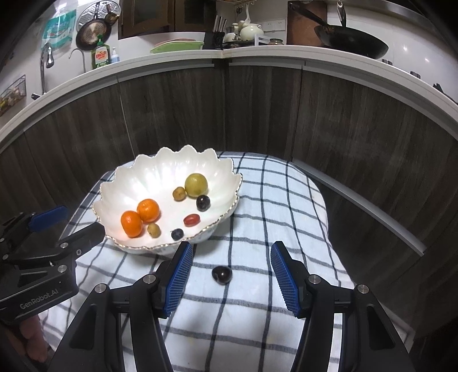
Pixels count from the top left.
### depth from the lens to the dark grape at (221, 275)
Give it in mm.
Approximately 215 millimetres.

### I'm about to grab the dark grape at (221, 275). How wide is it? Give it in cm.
2.7 centimetres wide.

